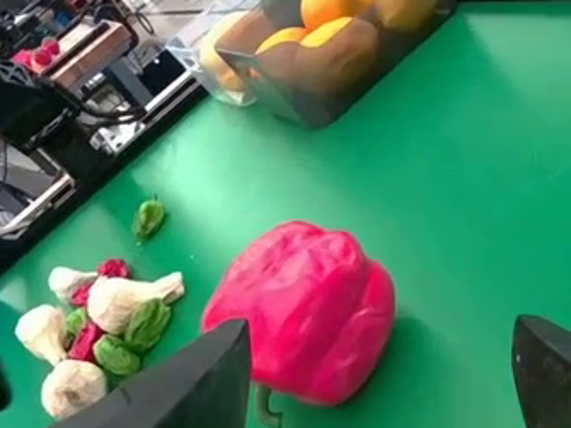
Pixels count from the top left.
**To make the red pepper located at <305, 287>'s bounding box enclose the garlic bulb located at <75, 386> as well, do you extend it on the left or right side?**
left

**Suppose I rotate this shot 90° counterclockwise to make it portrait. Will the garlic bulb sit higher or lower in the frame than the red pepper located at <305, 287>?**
lower

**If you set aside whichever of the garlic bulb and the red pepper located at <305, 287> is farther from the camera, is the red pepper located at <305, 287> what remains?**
yes

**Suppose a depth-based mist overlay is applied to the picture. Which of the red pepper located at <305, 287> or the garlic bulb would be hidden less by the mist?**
the red pepper

